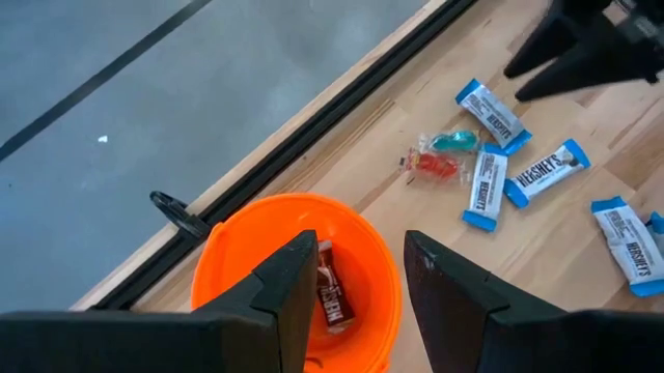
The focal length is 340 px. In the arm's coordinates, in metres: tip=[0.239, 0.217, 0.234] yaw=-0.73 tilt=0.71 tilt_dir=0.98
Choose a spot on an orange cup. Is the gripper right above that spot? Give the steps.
Orange cup: pixel (229, 249)
Where the gripper would land: (372, 283)
Offset right in the picture ≈ -0.111 m
Offset up in the picture ≈ 0.027 m
Picture right, in the arm's axes = (cos(yaw), sin(yaw)) = (cos(-0.73), sin(-0.73)) = (0.745, -0.667)
Picture up, in the arm's axes = (-sin(yaw), cos(yaw)) = (0.667, 0.745)
Move = offset right * picture right + offset up * picture up = -0.111 * (0.745, -0.667) + 0.027 * (0.667, 0.745) = (-0.065, 0.094) m
Target = tip + move = (0.239, 0.217) + (-0.065, 0.094) = (0.174, 0.311) m
Distance to move = sqrt((-0.065)^2 + 0.094^2) = 0.114 m
Lined up (within 0.02 m)? 0.114 >= 0.02, so no
